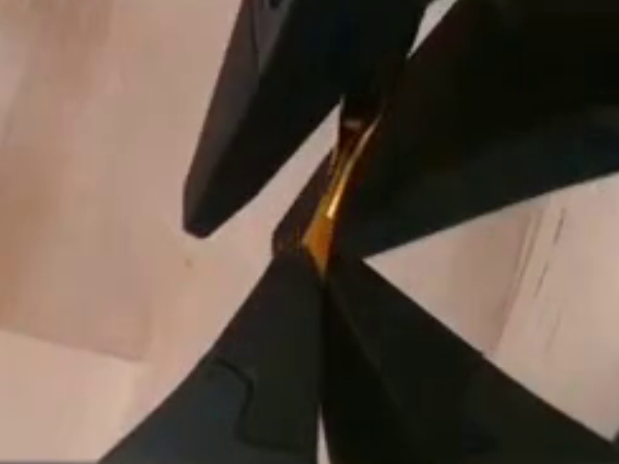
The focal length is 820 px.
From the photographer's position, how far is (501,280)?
0.230m

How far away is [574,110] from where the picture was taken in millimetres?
107

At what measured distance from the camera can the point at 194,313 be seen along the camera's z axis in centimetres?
20.2

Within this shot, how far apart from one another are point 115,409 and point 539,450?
5.99 inches

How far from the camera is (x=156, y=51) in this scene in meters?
0.195

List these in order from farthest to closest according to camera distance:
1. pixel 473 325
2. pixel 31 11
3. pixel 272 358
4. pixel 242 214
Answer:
pixel 473 325 > pixel 242 214 > pixel 31 11 > pixel 272 358

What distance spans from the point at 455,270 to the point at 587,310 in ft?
0.144

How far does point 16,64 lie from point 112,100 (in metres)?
0.023

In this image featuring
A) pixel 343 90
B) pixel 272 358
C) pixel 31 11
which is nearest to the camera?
pixel 272 358

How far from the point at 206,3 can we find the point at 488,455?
0.160 metres

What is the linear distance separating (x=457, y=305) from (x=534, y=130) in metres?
0.122

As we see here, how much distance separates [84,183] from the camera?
0.627 feet

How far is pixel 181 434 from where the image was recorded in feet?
0.201

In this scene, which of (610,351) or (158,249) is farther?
(610,351)

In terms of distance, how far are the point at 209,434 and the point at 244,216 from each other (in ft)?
0.475

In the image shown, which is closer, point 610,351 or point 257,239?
point 257,239

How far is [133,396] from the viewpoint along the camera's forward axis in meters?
0.198

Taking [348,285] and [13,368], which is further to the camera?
[13,368]

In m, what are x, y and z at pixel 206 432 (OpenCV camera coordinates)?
(-0.008, 0.015, 0.062)

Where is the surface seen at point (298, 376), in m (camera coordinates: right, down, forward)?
(-0.001, 0.012, 0.072)

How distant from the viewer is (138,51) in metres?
0.193

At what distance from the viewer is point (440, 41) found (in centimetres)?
12.9

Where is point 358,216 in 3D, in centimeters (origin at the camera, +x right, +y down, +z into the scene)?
(0.7, -0.2, 12.3)
